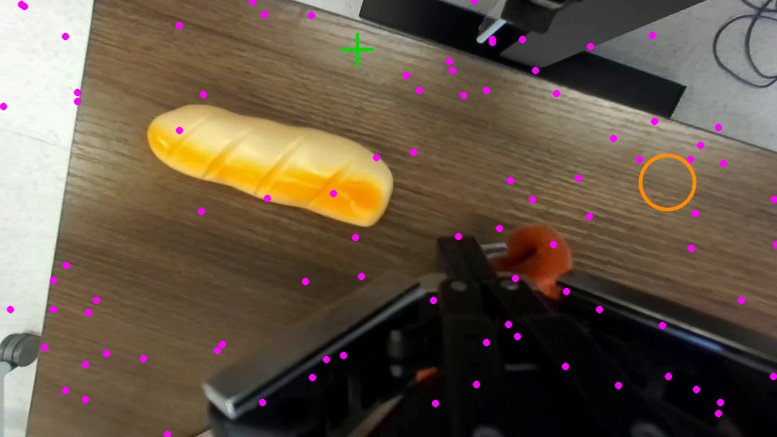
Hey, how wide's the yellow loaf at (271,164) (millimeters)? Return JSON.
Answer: {"answer_mm": 32}
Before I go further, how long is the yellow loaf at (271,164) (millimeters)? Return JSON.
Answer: {"answer_mm": 101}
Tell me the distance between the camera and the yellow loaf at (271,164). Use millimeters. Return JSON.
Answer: {"answer_mm": 176}
